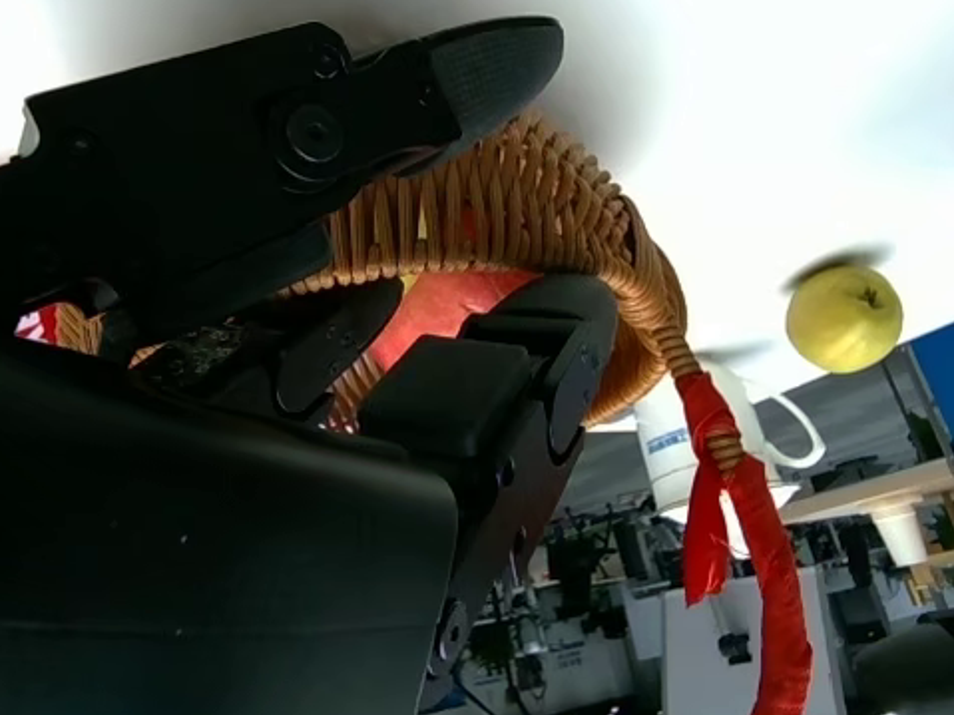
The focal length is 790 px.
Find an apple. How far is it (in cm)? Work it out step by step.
Location: (843, 319)
Endpoints: (844, 265), (844, 371)
Size in the image = 371 - 265 = 106 px
Real size: about 6.1 cm
Distance = focal length * real size / size in the image = 790 * 6.1 / 106 = 45.5 cm
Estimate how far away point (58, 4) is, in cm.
20.8
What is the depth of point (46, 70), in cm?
22.5
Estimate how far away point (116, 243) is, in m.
0.075
